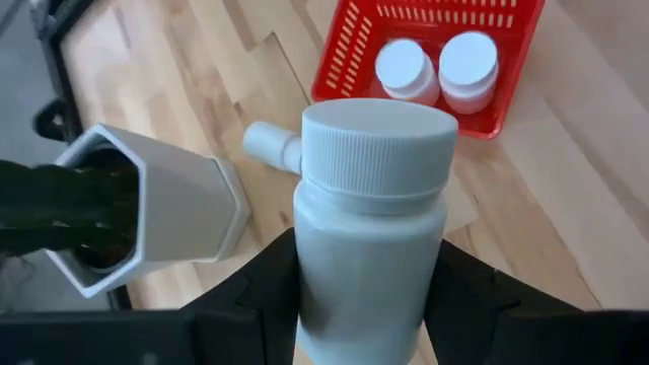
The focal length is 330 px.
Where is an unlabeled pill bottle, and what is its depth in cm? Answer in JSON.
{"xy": [470, 52], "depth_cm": 21.5}
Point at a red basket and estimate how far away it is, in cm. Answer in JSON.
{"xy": [372, 21], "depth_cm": 31.1}
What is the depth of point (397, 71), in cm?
23.6
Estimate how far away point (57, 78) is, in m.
0.535
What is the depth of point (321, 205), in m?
0.072
